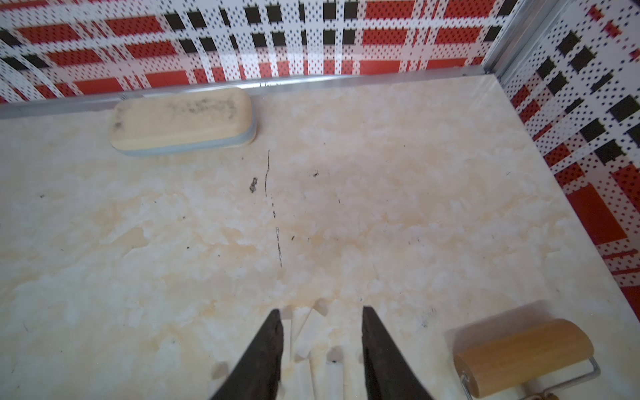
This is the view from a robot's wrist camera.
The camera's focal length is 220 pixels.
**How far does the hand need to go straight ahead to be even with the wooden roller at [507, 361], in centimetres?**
4.5 cm ahead.

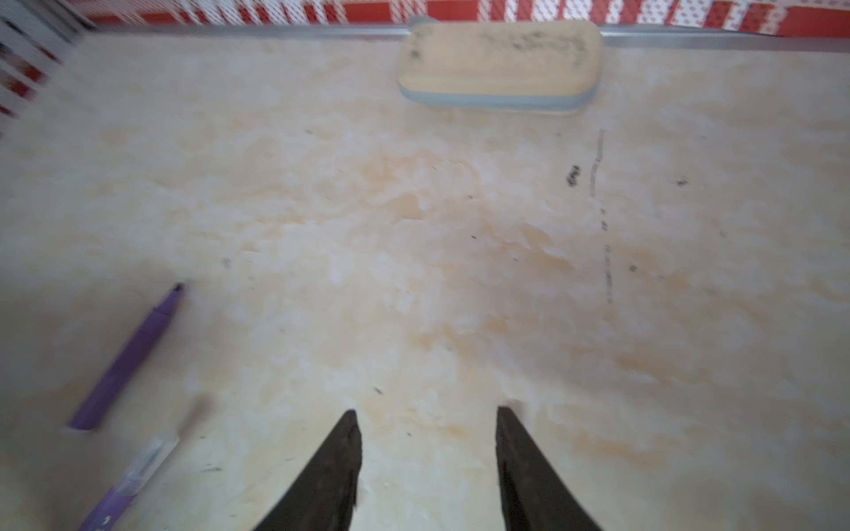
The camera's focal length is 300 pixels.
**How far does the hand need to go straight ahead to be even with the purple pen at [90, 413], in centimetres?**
9.1 cm ahead.

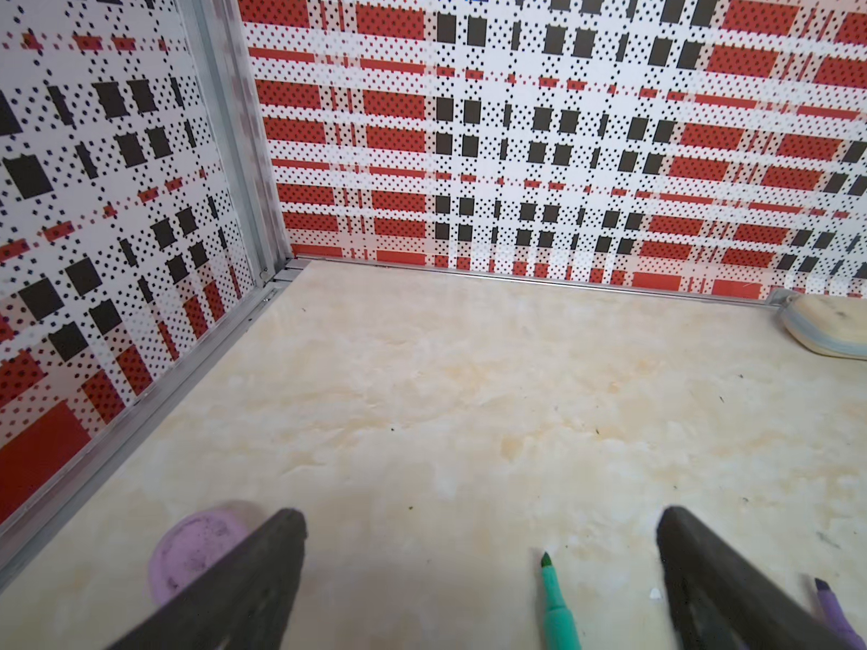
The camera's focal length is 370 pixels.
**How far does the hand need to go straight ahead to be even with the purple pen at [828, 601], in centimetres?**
4.7 cm ahead.

